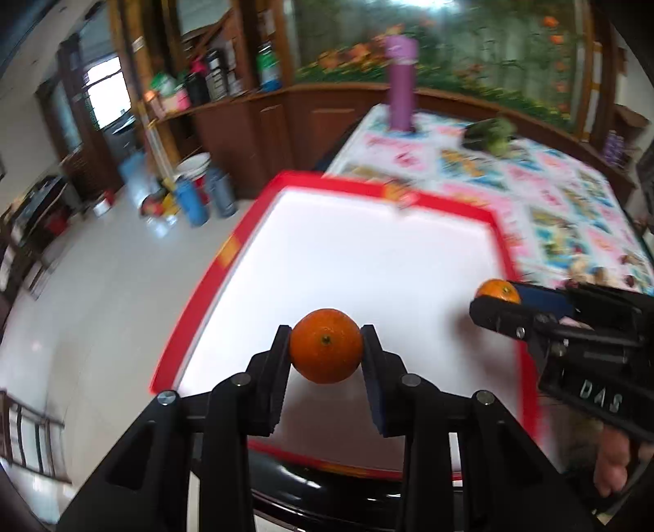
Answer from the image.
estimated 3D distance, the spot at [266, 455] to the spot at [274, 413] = 9.0 cm
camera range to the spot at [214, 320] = 18.6 cm
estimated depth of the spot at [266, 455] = 12.4 cm
